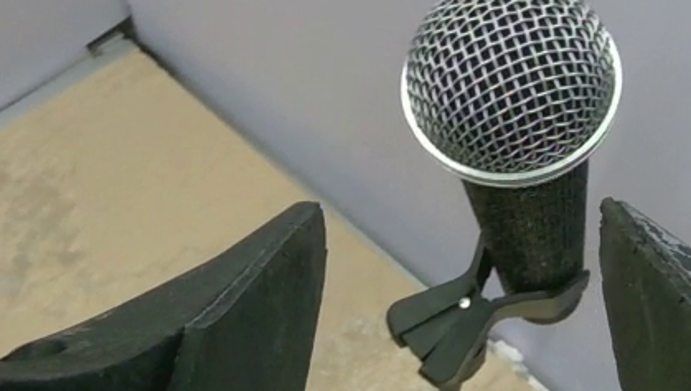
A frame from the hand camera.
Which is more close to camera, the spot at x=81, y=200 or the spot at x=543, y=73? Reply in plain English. Looks like the spot at x=543, y=73.
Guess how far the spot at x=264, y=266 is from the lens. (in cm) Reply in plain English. About 10.6 cm.
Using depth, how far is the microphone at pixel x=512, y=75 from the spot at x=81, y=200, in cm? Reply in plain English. Just about 60.4 cm.
